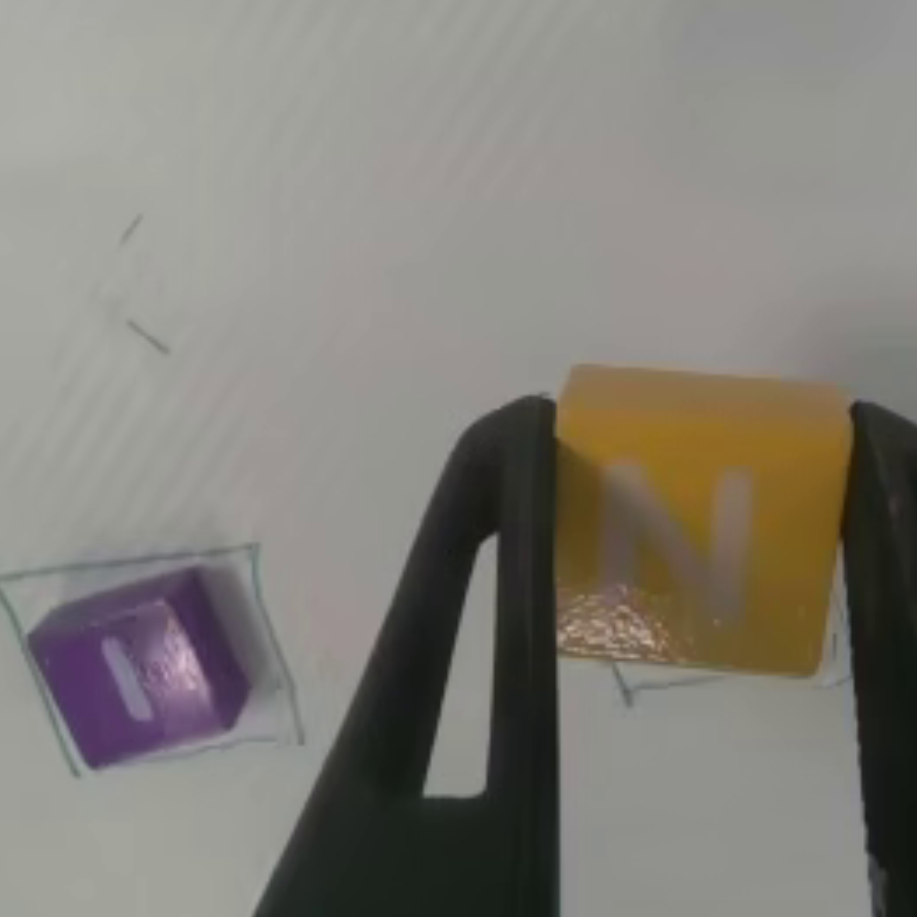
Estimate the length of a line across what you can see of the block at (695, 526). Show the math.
Real size ≈ 3.2 cm
Edge pixels: (685, 663), (708, 377)
Apparent size = √((708 - 685)² + (663 - 377)²) = 287 px
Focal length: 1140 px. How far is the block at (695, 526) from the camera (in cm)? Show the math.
Depth = focal length × real size / apparent size = 1140 × 3.2 / 287 = 12.7 cm
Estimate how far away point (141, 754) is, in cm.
21.6
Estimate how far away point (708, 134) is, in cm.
20.2
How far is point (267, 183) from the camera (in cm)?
20.0
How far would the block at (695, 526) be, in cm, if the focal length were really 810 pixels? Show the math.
Depth = focal length × real size / apparent size = 810 × 3.2 / 287 = 9.0 cm
